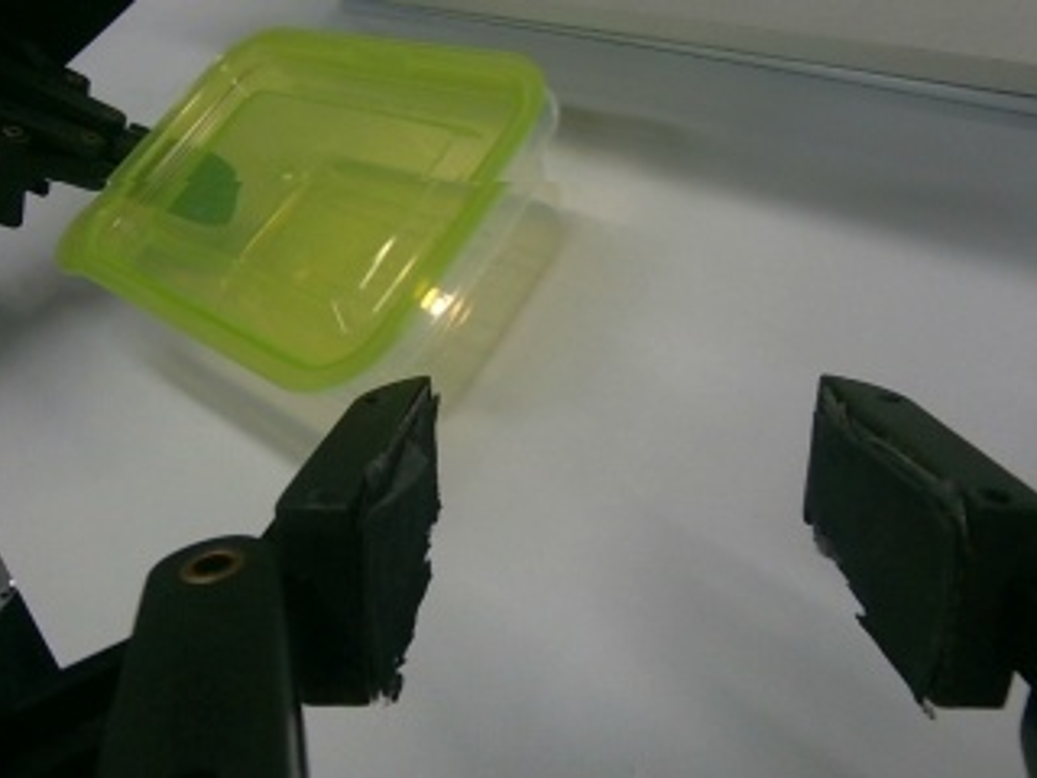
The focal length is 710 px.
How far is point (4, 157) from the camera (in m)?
0.227
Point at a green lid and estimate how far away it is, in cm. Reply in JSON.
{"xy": [241, 196], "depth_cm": 23.5}
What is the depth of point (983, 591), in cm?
6.9
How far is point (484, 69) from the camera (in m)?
0.206
